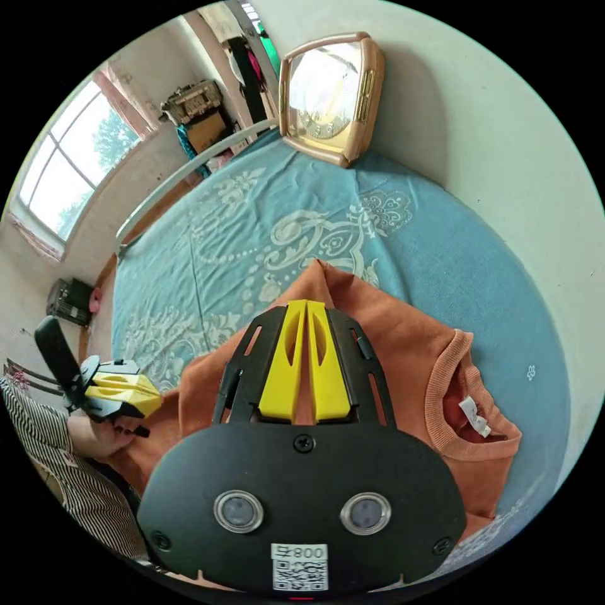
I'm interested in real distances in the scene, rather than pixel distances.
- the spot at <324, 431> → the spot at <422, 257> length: 25.5 cm
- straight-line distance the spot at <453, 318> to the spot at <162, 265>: 60.2 cm
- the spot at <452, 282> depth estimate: 18.8 cm
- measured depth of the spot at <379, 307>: 18.0 cm
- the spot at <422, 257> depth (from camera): 21.1 cm
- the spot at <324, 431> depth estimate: 4.7 cm
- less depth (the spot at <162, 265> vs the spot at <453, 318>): the spot at <453, 318>
